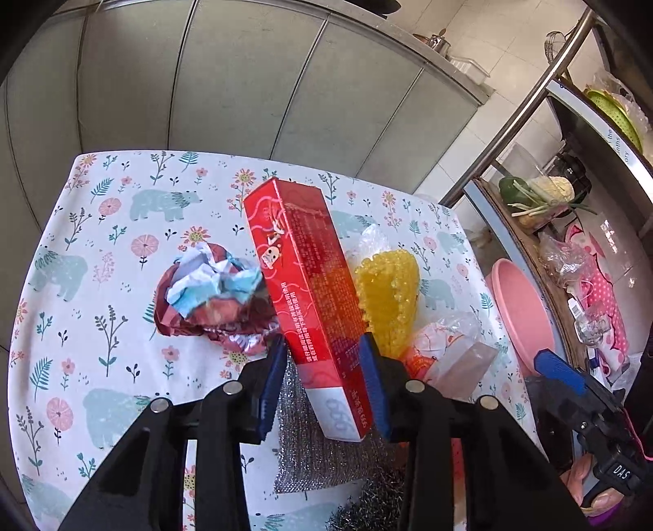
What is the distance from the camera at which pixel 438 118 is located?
2.723 feet

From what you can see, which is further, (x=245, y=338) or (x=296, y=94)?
(x=296, y=94)

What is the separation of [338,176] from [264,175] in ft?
0.29

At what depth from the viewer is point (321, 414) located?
113 mm

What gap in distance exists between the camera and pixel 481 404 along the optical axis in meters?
0.06

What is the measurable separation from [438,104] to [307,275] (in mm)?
1076

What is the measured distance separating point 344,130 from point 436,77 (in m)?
0.44

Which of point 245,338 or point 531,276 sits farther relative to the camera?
point 531,276

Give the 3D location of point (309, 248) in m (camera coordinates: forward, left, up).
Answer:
(0.111, 0.006, 0.013)

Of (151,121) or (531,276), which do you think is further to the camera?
(151,121)

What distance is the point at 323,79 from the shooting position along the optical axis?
0.64 metres

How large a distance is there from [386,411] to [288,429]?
0.264ft

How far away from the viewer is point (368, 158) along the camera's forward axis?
3.238ft

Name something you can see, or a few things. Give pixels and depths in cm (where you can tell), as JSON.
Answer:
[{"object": "clear plastic bag", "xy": [453, 347]}, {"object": "long red carton", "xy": [310, 294], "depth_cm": 10.4}, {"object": "crumpled wrapper", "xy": [214, 303], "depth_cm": 10.7}, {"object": "yellow foam net", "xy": [388, 294]}, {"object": "floral worktop", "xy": [102, 229]}]

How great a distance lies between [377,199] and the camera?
0.29 meters

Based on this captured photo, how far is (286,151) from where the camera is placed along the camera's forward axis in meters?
0.86

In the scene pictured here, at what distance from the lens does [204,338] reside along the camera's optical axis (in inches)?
5.45

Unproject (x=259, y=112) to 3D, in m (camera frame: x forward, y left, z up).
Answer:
(0.690, 0.216, 0.554)
